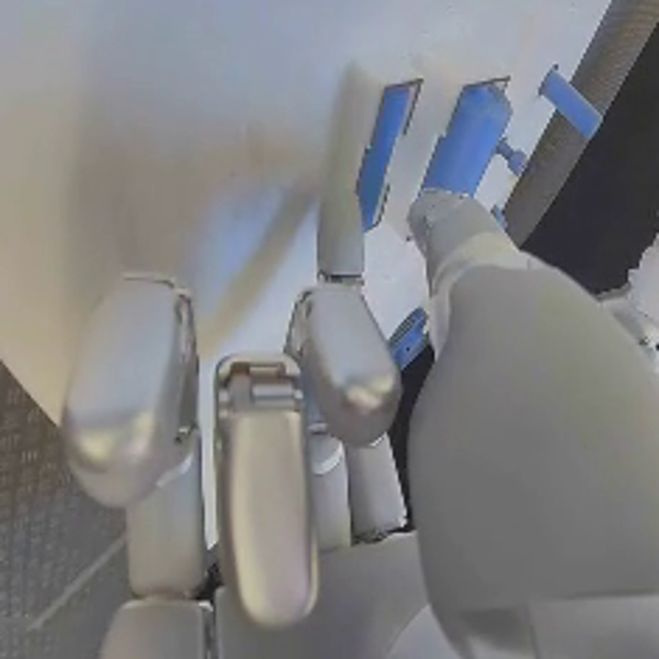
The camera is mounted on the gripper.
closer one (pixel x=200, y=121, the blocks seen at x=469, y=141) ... Pixel x=200, y=121.
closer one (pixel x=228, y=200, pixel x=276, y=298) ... Pixel x=228, y=200.
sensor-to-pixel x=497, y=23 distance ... 13 cm.
